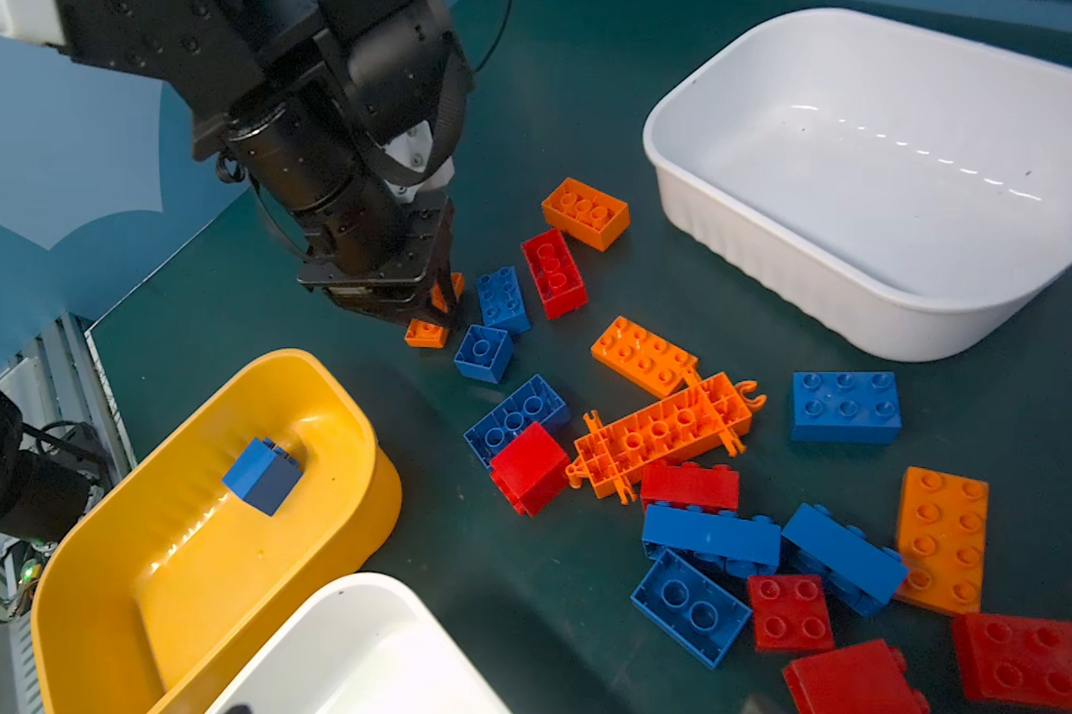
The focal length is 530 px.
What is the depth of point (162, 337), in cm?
57.2
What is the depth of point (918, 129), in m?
0.354
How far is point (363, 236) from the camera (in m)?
0.318
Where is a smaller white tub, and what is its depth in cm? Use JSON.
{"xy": [901, 169], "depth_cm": 35.9}
